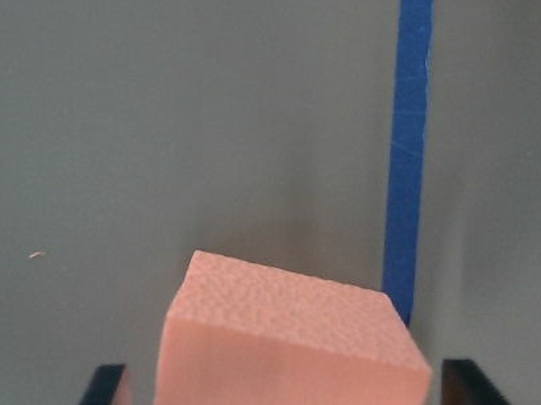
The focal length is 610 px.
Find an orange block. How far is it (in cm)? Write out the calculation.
Location: (294, 376)
Edges: (158, 362), (424, 397)
Size in the image = sqrt((424 - 158)^2 + (397 - 362)^2) = 268 px
True size ≈ 5.6 cm
Distance from the camera = focal length * true size / size in the image = 610 * 5.6 / 268 = 12.7 cm
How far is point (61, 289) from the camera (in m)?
0.192
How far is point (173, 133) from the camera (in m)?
0.185
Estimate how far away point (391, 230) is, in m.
0.185
